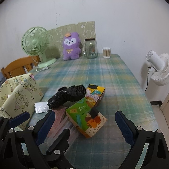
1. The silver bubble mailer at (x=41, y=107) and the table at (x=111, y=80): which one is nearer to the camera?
The silver bubble mailer.
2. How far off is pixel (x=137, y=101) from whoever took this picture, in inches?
7.6 inches.
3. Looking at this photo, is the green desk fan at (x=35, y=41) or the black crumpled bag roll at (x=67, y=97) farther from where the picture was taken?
The green desk fan.
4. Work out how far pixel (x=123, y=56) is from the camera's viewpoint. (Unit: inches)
23.2 inches.
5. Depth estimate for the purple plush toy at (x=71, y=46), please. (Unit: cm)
51.5 centimetres.
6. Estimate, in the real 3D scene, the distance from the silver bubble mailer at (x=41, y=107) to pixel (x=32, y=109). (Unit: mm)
36 millimetres.
